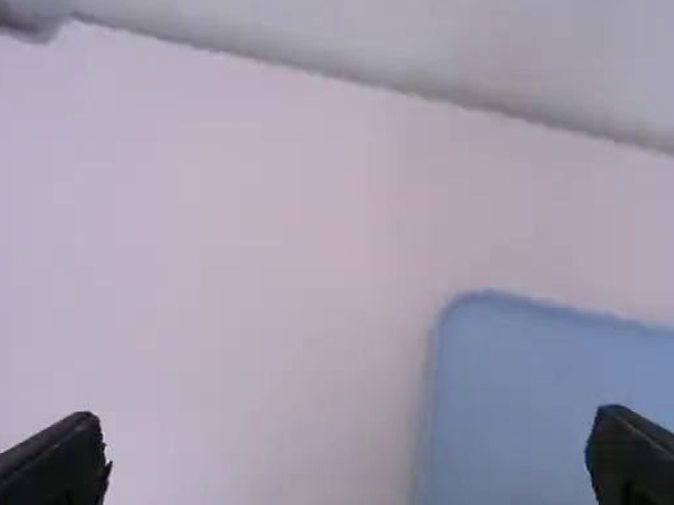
(1) What is the distance between the camera and the surface at (117,195)?
Solution: 14 inches
(2) What is the distance between the camera and the surface at (209,9)?
Solution: 16 inches
(3) What is the distance between the camera and the surface at (340,60)?
Solution: 17 inches
(4) What is the distance between the camera and the surface at (396,62)?
Solution: 16 inches
(5) What is the distance between the camera and the surface at (633,26)?
Solution: 14 inches
